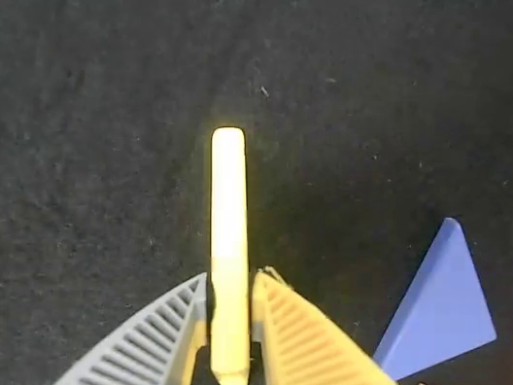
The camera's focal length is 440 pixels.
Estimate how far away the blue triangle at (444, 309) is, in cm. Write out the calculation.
Actual span ≈ 3.0 cm
Opposite edges: (407, 290), (495, 337)
Span in pixels = √((495 - 407)² + (337 - 290)²) = 100 px
Distance = focal length × actual span / span in pixels = 440 × 3.0 / 100 = 13.2 cm
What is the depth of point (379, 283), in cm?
14.0
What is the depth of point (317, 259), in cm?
13.7
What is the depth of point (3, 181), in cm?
12.6
